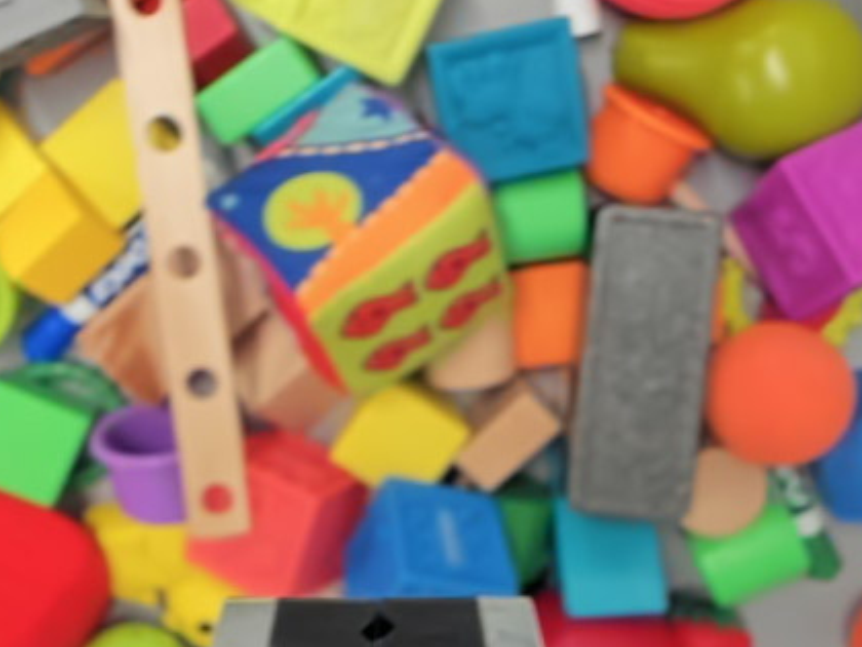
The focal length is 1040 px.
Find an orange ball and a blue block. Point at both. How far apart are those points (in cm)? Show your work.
Orange ball: pixel (782, 389), depth ≈ 41.6 cm
Blue block: pixel (510, 87), depth ≈ 39.8 cm
Difference in the image plane ≈ 16.0 cm
Depth difference = 41.6 - 39.8 = 1.8 cm
Straight-line distance = √(difference in the image plane² + depth difference²) = √(16.0² + 1.8²) = 16.1 cm
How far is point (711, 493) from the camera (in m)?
0.458
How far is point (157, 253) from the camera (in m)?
0.415
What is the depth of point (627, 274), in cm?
42.3
